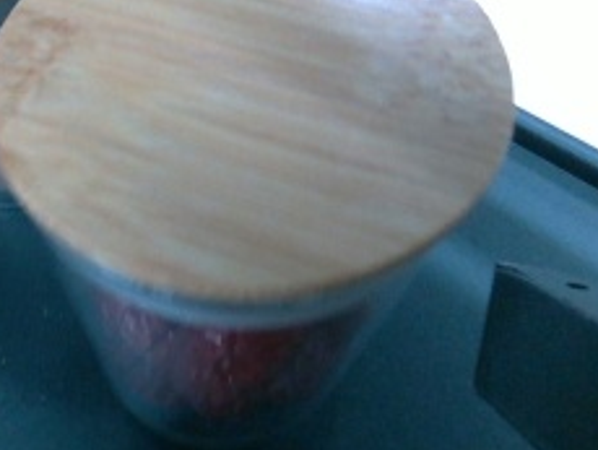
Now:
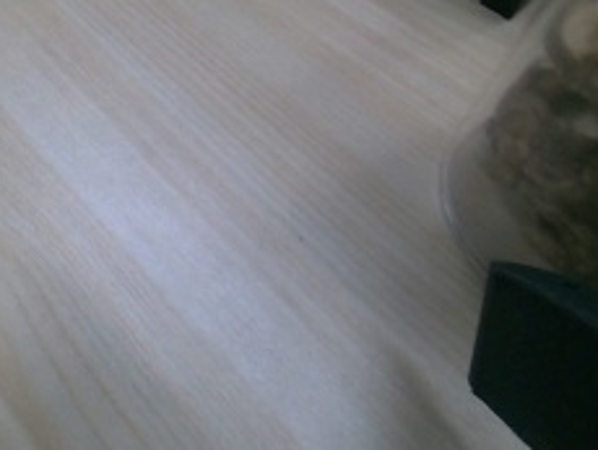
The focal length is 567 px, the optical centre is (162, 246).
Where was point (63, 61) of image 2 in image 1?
out of view
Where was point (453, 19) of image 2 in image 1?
out of view
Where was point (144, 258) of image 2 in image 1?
out of view
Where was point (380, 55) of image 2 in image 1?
out of view
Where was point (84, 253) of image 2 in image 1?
out of view
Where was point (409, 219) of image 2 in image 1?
out of view
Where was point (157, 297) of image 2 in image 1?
out of view
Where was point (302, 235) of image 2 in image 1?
out of view
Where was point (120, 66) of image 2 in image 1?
out of view
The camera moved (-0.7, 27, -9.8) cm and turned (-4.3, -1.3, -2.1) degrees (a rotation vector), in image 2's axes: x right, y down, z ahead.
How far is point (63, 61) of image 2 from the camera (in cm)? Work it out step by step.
Match in image 1: out of view, so can't triangulate
Estimated depth ≈ 15.5 cm
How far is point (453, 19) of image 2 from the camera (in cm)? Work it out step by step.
Match in image 1: out of view, so can't triangulate
Estimated depth ≈ 15.7 cm
